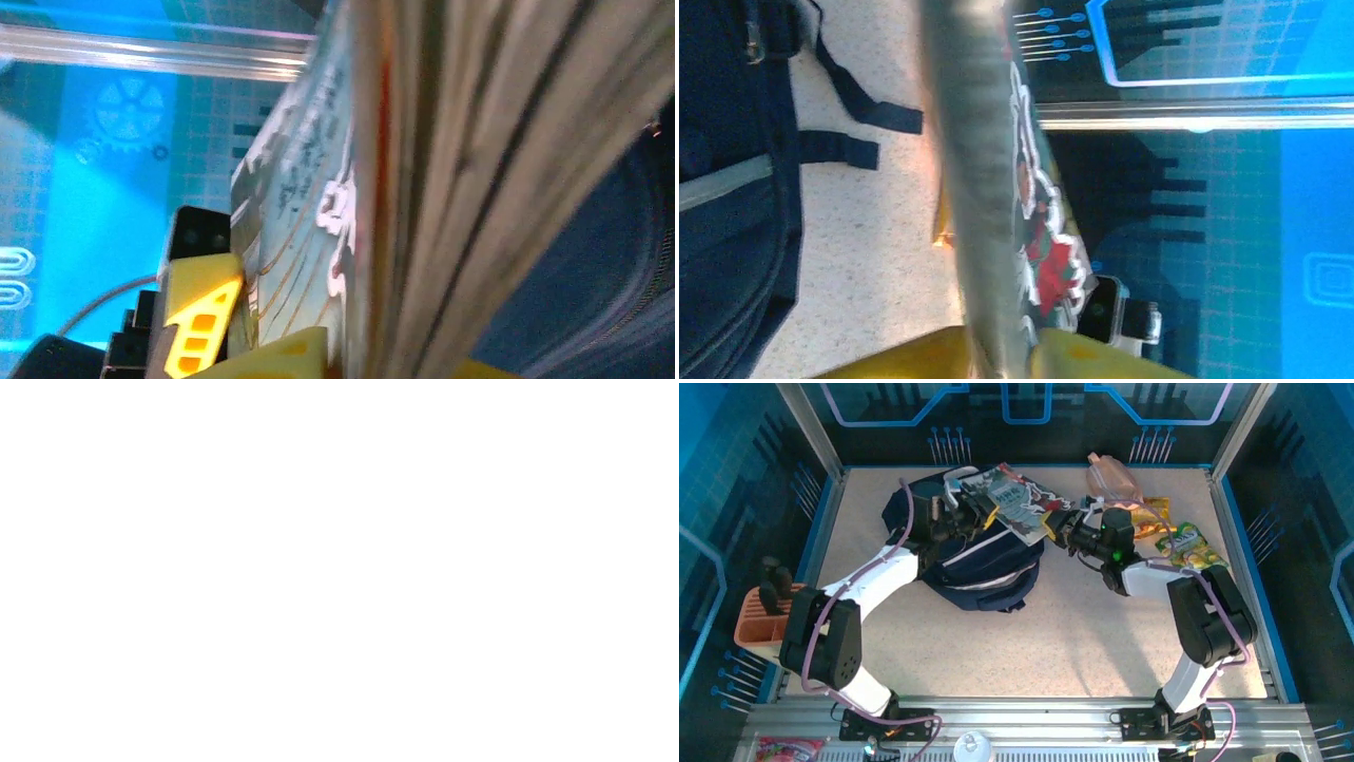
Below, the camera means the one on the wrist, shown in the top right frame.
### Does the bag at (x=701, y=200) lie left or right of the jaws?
Left.

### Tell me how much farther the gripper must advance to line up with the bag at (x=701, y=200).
Approx. 81 millimetres.

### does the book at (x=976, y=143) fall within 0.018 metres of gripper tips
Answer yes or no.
No.

